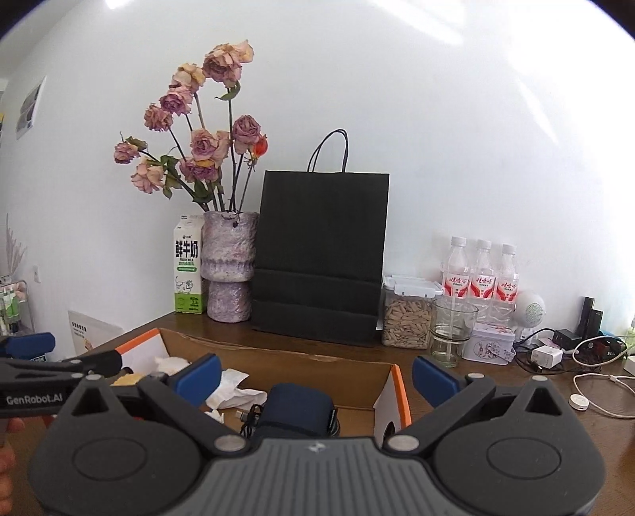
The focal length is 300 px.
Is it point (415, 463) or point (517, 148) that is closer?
point (415, 463)

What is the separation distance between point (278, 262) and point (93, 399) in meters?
0.51

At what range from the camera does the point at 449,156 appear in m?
0.55

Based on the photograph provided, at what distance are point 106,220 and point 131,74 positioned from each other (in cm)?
53.9

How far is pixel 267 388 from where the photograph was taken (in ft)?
1.16

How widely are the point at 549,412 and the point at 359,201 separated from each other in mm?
491

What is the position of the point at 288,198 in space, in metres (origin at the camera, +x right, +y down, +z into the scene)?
(-0.058, -0.170, 0.552)

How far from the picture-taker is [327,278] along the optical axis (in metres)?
0.55

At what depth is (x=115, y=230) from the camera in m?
0.79

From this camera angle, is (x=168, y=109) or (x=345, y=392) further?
(x=168, y=109)

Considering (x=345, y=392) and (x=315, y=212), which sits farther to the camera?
(x=315, y=212)

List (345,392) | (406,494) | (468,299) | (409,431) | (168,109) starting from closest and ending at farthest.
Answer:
(406,494) < (409,431) < (345,392) < (168,109) < (468,299)

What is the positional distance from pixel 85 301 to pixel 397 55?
130.8 cm

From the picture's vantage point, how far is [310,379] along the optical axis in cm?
34.1

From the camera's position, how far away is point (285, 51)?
0.57 meters

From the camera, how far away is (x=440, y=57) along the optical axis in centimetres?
49.8

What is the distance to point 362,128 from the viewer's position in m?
0.58

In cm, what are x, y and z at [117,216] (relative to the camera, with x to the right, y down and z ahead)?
(-64.9, -22.6, 77.7)

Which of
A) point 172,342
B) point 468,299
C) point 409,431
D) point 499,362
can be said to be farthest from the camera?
point 468,299

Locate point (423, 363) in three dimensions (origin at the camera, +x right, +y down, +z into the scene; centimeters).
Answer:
(4.5, 3.3, 11.8)

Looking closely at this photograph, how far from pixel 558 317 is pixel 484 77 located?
60.9 cm

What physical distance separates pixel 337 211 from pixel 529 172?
466 mm

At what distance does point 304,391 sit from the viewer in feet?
0.97
